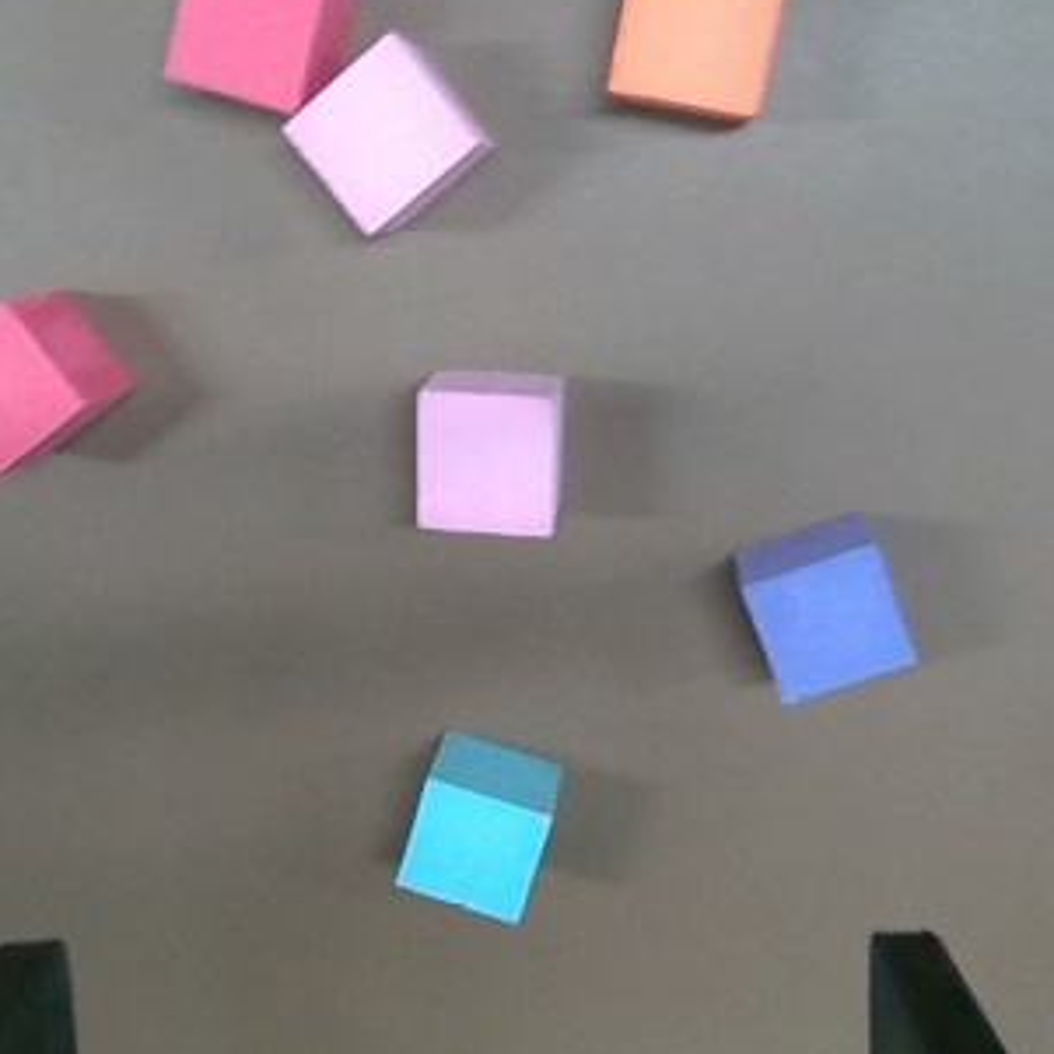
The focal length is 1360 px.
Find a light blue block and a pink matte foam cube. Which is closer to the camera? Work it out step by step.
Light blue block: pixel (481, 824), depth ~ 63.2 cm
Pink matte foam cube: pixel (390, 138), depth ~ 57.3 cm
Comparison: 57.3 < 63.2
Answer: pink matte foam cube
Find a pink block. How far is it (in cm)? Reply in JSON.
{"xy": [264, 19], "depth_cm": 56.8}
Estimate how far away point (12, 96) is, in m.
0.643
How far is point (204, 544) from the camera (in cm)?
67.8
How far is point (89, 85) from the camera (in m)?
0.639
